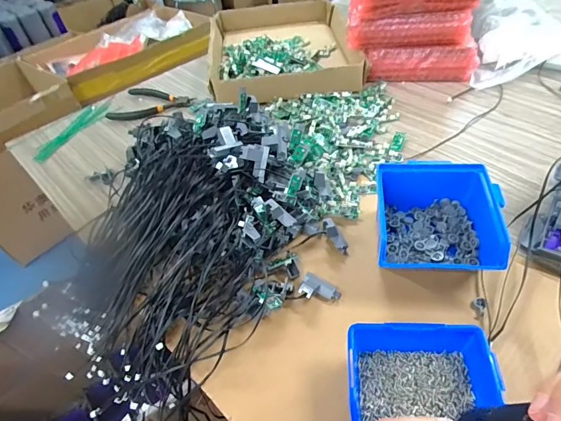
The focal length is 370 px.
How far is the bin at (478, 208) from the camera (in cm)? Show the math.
Opposite edges: (376, 218), (504, 217)
True size across the line of sight ≈ 13.9 cm
Size in the image = √((504 - 376)² + (218 - 217)²) = 128 px
Depth = focal length × true size / size in the image = 370 × 13.9 / 128 = 40.2 cm
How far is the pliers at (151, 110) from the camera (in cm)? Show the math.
Opposite edges: (105, 115), (195, 98)
True size across the line of sight ≈ 16.8 cm
Size in the image = √((195 - 105)² + (115 - 98)²) = 92 px
Depth = focal length × true size / size in the image = 370 × 16.8 / 92 = 67.6 cm
